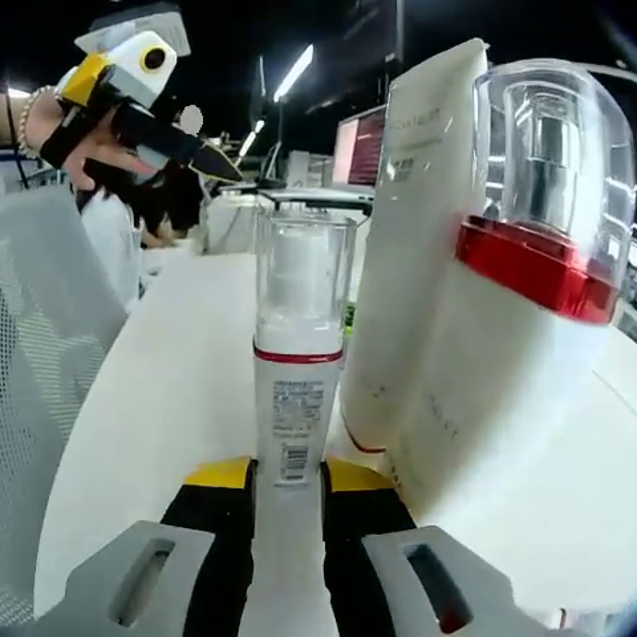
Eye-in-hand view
Query: How wide is the white bottle @ column 303, row 248, for grasping purposes? In millimetres, please. A rough figure will do.
Result: ~27 mm
Query: Along the viewing direction, how far away is the white bottle @ column 303, row 248? In millimetres, please. A rough figure will do.
Result: ~70 mm
